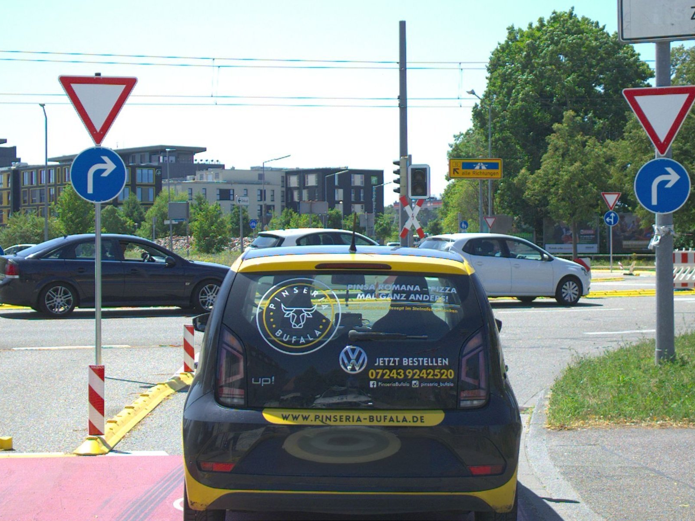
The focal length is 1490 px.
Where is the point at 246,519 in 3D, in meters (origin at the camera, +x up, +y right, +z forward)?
(-1.12, -0.44, 6.49)

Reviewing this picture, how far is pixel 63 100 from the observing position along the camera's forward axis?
1590cm

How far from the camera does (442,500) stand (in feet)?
21.1

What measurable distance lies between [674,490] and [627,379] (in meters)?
5.20

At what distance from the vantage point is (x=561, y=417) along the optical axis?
1241cm

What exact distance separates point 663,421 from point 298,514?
6621 millimetres

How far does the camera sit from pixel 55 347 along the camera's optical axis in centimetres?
2005

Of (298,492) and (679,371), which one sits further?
(679,371)

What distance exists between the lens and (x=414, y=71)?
5198 centimetres

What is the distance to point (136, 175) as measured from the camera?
16164mm

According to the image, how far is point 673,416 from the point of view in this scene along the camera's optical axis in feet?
40.8

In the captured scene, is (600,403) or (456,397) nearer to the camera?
(456,397)

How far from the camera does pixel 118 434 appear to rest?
36.9 feet

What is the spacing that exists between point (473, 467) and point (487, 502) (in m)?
0.18

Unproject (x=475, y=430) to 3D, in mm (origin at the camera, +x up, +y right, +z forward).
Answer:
(-736, 561, 6500)

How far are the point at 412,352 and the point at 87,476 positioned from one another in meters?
3.62

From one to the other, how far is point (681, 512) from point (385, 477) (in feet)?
8.41

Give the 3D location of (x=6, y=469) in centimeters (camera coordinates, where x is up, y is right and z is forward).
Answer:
(-137, -224, 978)

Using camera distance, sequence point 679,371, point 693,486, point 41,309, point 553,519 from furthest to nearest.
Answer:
point 41,309 → point 679,371 → point 693,486 → point 553,519

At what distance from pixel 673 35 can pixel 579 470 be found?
736 cm

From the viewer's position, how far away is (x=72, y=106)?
52.5ft

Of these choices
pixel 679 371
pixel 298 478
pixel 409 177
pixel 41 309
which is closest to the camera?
pixel 298 478
